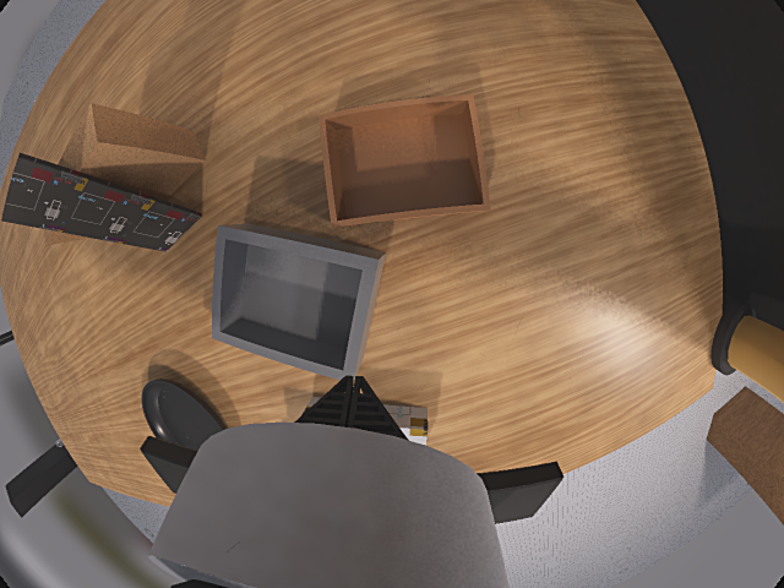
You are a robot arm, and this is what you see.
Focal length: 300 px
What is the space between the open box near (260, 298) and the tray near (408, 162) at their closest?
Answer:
1.1 centimeters
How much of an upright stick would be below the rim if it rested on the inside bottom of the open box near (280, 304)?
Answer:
3.1 centimeters
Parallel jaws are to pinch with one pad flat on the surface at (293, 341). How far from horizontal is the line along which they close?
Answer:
1 deg
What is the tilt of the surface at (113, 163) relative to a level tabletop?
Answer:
90 deg
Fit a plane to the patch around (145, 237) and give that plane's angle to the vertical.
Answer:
18 deg
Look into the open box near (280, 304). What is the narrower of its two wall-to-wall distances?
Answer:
6.8 centimeters
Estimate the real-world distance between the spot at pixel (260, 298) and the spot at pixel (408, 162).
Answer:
14.8 centimeters
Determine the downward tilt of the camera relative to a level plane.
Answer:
75 deg
